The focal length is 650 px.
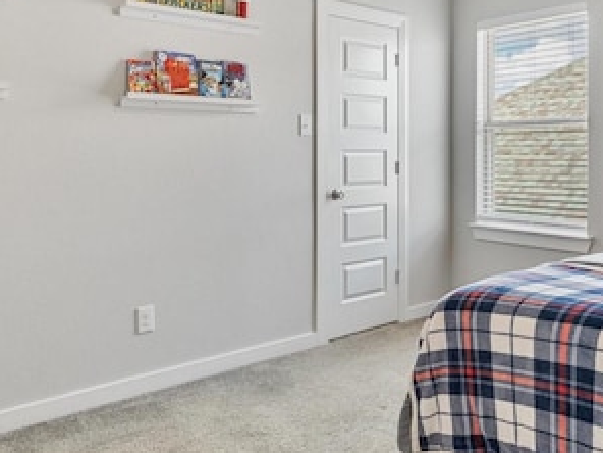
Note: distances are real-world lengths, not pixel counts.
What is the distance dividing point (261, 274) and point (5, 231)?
1.27m

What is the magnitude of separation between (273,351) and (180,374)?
54 cm

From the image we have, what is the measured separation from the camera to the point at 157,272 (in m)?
3.28

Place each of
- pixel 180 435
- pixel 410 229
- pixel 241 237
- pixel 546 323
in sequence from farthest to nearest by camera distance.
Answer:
pixel 410 229 > pixel 241 237 > pixel 180 435 > pixel 546 323

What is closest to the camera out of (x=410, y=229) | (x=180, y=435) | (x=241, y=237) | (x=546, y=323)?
(x=546, y=323)

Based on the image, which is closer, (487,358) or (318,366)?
(487,358)

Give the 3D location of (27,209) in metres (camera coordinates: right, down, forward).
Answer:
(-1.13, -0.09, 2.91)

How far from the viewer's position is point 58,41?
289 cm

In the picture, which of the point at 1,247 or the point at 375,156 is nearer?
the point at 1,247

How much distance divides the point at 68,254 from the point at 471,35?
290 centimetres

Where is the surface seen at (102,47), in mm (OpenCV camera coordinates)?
(-884, -815, 3005)

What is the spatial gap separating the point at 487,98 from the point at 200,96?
2.08 m

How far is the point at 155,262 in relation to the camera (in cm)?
327

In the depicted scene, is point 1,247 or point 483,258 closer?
point 1,247

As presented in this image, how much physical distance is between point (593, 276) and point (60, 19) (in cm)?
245

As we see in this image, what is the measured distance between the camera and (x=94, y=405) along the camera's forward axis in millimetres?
3146

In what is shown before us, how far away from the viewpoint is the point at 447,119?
4497 mm

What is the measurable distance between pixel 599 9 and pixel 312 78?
69.0 inches

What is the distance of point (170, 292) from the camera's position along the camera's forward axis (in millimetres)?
3329

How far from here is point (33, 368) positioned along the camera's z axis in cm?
299

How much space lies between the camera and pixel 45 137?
2913 millimetres

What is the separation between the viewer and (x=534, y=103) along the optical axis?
13.2ft

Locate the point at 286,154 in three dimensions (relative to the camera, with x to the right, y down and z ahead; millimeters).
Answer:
(-75, -412, 3644)
